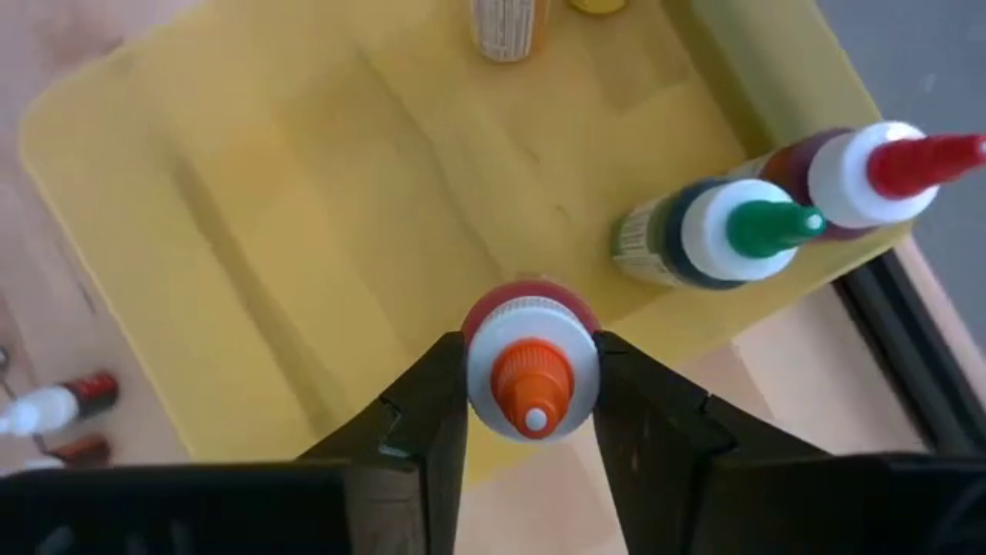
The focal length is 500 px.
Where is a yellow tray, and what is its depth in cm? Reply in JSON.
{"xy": [310, 174], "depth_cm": 23.3}
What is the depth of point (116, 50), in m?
0.23
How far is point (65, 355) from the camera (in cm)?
23.5
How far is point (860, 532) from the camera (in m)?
0.04
